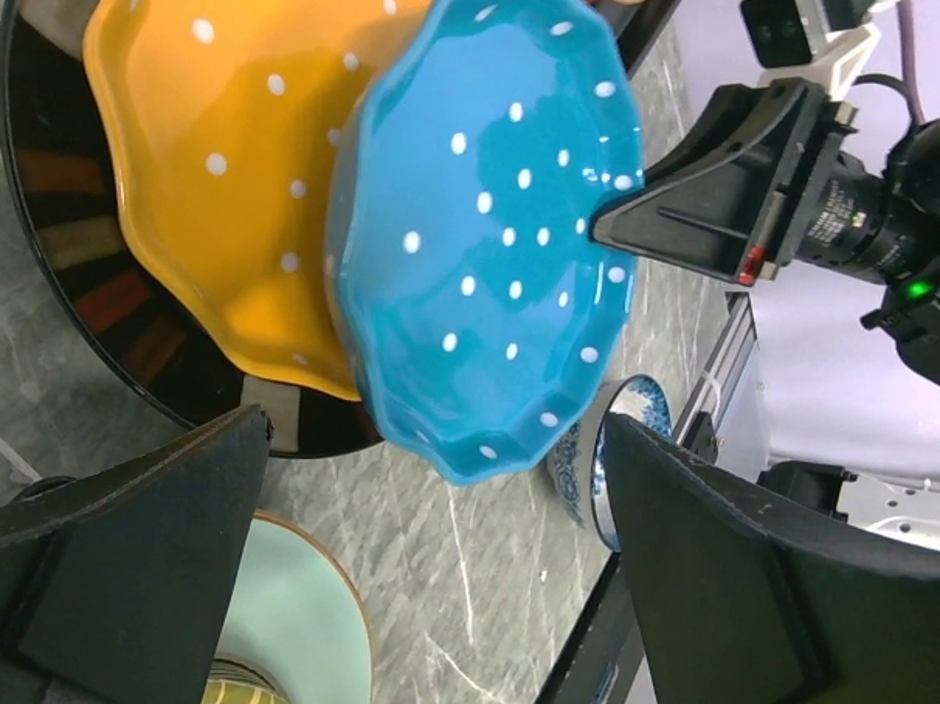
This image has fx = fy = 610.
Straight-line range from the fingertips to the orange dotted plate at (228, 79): 13.7 cm.
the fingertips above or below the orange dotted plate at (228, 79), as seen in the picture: Below.
